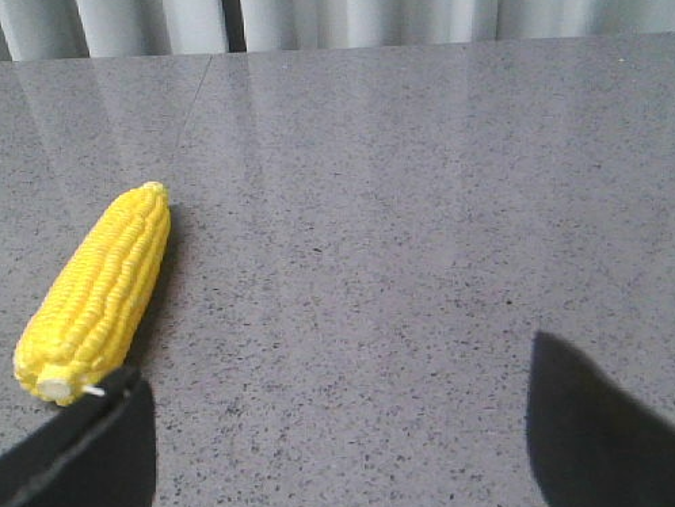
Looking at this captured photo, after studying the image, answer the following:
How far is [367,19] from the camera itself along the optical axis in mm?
703

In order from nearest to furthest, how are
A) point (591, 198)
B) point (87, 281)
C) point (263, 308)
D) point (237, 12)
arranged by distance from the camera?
point (87, 281)
point (263, 308)
point (591, 198)
point (237, 12)

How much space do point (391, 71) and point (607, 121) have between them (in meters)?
0.214

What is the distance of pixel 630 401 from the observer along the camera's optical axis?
9.5cm

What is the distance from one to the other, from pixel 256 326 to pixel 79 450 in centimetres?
29.4

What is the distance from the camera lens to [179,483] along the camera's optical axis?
0.304 metres

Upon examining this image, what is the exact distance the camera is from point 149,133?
1.892ft

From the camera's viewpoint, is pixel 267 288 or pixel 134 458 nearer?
pixel 134 458

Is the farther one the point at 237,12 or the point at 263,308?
the point at 237,12

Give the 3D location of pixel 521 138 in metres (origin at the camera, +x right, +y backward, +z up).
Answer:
(0.149, -0.541, 0.093)

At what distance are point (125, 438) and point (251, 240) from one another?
0.348 m

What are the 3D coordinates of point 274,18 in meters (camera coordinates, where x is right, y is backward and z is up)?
(-0.068, -0.713, 0.254)

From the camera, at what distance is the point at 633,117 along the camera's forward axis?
56.3cm

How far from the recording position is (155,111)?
611mm

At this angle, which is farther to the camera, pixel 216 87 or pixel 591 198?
pixel 216 87

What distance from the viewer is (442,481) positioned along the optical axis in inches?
11.79

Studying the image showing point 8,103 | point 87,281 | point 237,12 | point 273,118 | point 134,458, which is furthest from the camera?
point 237,12

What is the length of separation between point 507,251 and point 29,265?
12.11 inches

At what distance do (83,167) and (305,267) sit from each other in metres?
0.229

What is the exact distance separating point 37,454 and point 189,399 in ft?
0.865

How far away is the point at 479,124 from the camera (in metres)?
0.565

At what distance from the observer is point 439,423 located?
0.324m

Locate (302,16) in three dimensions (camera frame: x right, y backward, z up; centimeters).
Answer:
(-3.8, -72.0, 25.8)
